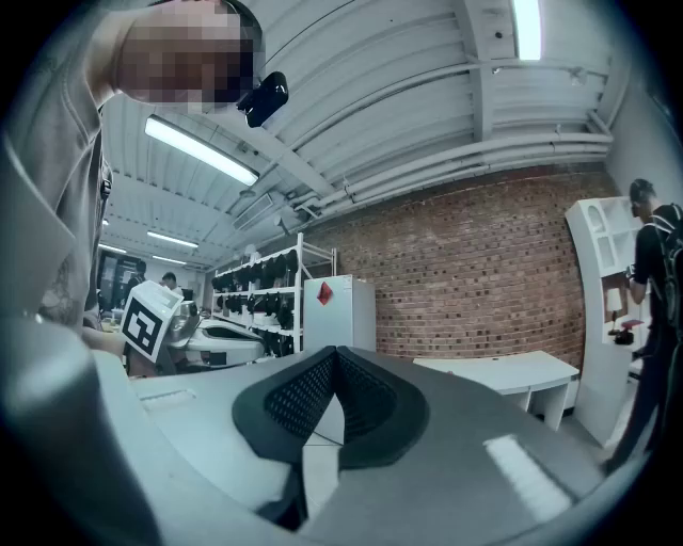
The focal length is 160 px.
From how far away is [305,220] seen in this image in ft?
7.676

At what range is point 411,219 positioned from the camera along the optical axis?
1.632m

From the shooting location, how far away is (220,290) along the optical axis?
2841 millimetres

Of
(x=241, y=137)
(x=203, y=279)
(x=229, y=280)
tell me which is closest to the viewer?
(x=241, y=137)

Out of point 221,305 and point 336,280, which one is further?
point 221,305

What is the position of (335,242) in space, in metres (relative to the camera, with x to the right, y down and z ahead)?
(-0.070, -0.398, 2.182)

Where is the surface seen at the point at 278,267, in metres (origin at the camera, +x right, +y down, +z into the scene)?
(-0.670, -0.047, 1.652)

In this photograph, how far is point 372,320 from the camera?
5.029ft

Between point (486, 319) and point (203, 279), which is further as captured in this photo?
point (203, 279)

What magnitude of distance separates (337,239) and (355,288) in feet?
3.544

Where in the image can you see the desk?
[503,372]

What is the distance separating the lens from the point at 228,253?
4.445 metres

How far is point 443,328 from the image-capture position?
4.209 ft

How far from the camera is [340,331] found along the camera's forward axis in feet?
3.929

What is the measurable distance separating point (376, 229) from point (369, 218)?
0.646ft

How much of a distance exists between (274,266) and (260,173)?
1042 millimetres

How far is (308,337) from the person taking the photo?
136.3cm

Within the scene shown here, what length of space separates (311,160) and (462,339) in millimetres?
2442
